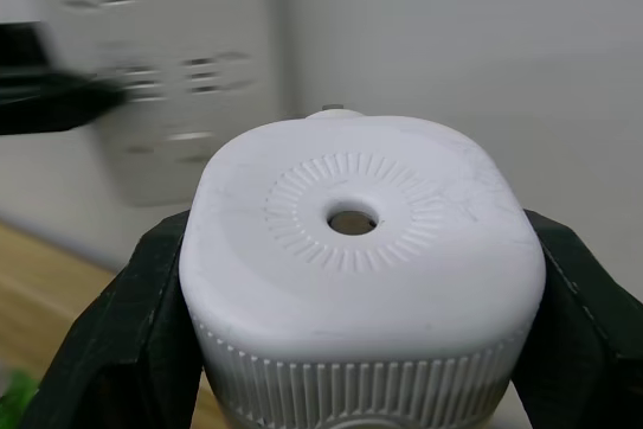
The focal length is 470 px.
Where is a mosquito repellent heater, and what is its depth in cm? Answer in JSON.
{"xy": [361, 266], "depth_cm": 6.6}
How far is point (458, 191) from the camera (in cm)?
7.8
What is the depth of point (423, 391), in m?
0.061
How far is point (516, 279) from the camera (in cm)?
6.4
